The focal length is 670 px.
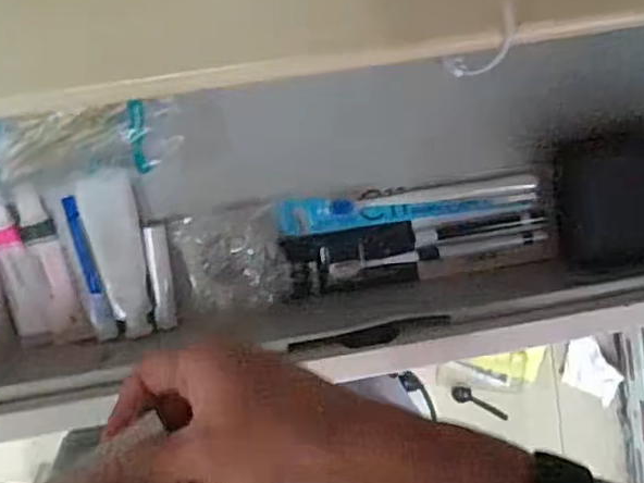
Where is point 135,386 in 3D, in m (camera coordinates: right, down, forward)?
(-0.090, 0.070, 0.333)

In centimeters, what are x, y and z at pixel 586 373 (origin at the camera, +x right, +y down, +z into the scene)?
(47.0, 23.4, 119.8)

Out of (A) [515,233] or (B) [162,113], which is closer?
(B) [162,113]

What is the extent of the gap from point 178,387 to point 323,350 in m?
0.187

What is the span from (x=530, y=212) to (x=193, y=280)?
0.281 m

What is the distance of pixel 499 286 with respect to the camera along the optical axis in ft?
1.829

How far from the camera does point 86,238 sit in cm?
53.1

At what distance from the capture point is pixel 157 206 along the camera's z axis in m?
0.533

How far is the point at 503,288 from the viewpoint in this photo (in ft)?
1.827

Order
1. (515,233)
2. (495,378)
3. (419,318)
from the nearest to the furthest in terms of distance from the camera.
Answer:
(419,318), (515,233), (495,378)

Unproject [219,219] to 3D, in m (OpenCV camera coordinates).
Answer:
(-0.081, -0.018, 0.533)

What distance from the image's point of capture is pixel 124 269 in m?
0.537

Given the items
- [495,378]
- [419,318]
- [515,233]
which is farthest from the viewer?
[495,378]

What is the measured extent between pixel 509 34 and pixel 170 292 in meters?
0.327

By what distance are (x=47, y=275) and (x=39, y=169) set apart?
8.5 cm

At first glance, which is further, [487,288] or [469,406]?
[469,406]

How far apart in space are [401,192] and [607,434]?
0.938 metres

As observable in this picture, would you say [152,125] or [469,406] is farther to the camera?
[469,406]

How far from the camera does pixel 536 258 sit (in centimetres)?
55.9

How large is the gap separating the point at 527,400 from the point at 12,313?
0.960m

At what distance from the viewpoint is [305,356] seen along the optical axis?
496mm

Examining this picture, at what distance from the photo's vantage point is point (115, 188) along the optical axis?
525 mm

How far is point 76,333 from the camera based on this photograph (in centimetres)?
54.6
